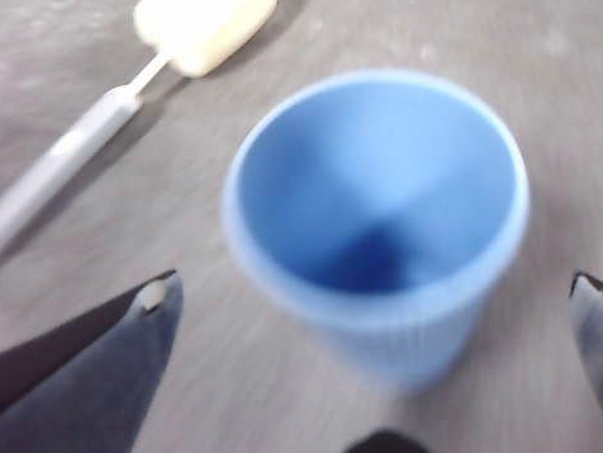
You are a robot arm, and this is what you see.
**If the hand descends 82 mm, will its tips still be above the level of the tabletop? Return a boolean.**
True.

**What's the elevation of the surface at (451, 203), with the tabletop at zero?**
Around 59 mm.

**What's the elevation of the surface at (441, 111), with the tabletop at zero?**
Around 96 mm.

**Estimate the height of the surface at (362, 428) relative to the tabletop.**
Around 0 mm.

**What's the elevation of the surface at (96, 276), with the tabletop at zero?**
Around 0 mm.

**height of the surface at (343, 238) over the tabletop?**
Around 40 mm.

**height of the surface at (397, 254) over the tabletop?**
Around 20 mm.

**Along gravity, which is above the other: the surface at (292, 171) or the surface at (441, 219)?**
The surface at (292, 171).

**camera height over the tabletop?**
Around 229 mm.

